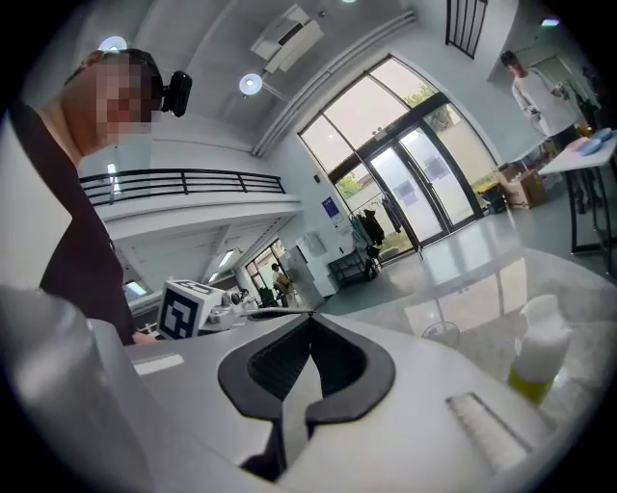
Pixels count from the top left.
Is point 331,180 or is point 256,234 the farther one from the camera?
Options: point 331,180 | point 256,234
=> point 256,234
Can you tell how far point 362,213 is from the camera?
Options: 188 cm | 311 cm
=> 311 cm
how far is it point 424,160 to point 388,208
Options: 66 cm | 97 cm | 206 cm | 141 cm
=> 141 cm
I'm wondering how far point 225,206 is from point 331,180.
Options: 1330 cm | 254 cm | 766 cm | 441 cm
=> 254 cm
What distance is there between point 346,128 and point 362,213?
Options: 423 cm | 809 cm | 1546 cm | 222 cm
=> 222 cm
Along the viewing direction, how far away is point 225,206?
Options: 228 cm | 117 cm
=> 228 cm
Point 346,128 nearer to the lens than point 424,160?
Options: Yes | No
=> No
